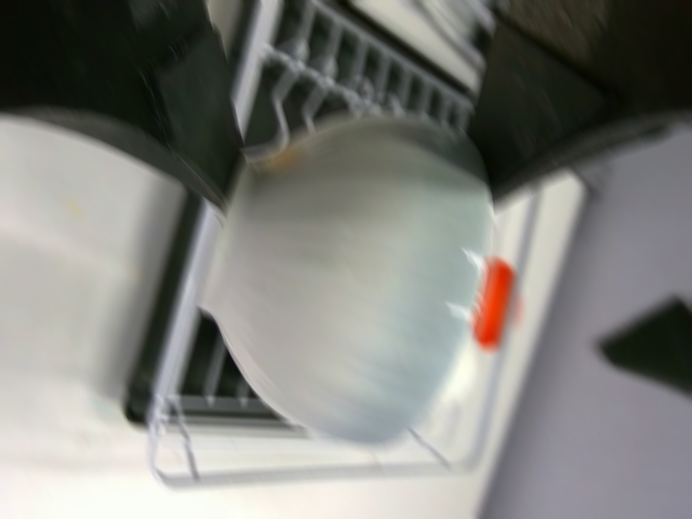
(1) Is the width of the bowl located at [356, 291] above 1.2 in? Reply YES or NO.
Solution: YES
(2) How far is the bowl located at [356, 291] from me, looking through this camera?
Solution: 4.1 in
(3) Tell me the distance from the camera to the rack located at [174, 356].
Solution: 11.0 in
